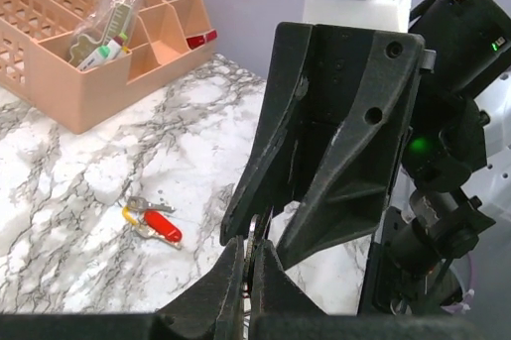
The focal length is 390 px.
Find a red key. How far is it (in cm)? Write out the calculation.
Pixel: (160, 224)
Edge pixels: (146, 212), (180, 240)
Span in the image = √((180 - 146)² + (240 - 212)²) = 44 px
Actual span ≈ 4.8 cm
Distance = focal length × actual span / span in the image = 390 × 4.8 / 44 = 42.5 cm
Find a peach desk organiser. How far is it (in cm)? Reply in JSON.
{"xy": [16, 7], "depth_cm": 49.8}
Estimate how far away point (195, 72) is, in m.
0.66
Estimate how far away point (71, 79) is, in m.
0.42
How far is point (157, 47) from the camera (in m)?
0.62
